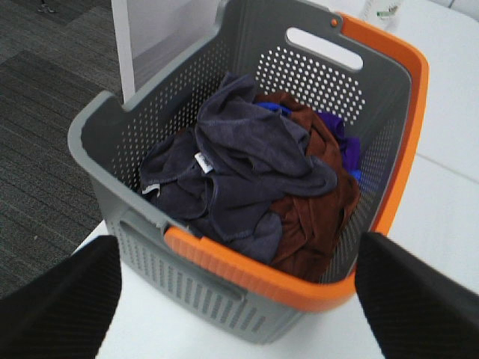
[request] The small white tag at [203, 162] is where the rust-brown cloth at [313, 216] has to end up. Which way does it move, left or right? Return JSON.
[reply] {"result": "left"}
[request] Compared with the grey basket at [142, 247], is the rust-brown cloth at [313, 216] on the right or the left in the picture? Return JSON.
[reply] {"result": "right"}
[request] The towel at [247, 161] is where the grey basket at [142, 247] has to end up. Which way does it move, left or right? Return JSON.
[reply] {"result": "right"}
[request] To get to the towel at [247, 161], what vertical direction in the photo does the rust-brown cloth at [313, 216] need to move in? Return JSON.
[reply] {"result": "up"}
